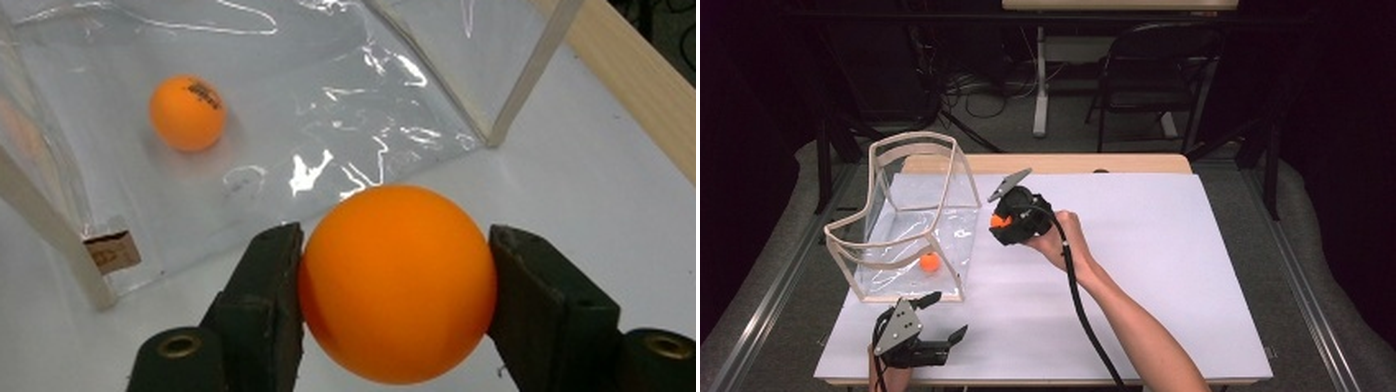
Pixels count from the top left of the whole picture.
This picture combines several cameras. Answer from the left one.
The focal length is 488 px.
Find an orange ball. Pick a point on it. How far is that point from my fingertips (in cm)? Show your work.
Where the fingertips would meet: pixel (393, 263), depth ≈ 11.2 cm
Orange ball: pixel (397, 281), depth ≈ 7.8 cm
Ahead = object depth − fingertip depth = 7.8 − 11.2 = -3.4 cm
Right of the fingertips ≈ -0.2 cm
Down from the fingertips ≈ 0.1 cm
Straight-line distance = √(ahead² + right² + down²) = √((-3.4)² + (-0.2)² + 0.1²) = 3.4 cm
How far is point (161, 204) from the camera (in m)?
0.27
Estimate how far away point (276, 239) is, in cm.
9.4
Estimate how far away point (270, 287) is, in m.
0.07
